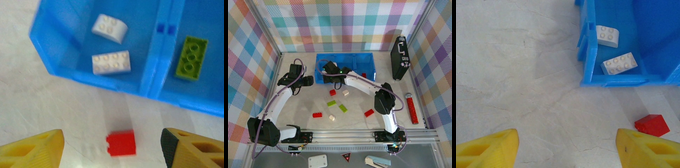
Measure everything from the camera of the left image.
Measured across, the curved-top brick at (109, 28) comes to 3.7 cm.
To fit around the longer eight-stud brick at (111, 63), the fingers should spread 3.5 cm.
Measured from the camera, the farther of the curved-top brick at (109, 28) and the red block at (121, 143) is the curved-top brick.
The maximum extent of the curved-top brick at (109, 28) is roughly 5.7 cm.
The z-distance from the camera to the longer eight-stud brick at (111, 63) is 23.2 cm.
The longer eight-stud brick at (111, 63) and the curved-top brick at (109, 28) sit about 6.4 cm from each other.
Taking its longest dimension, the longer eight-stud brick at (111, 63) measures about 6.4 cm.
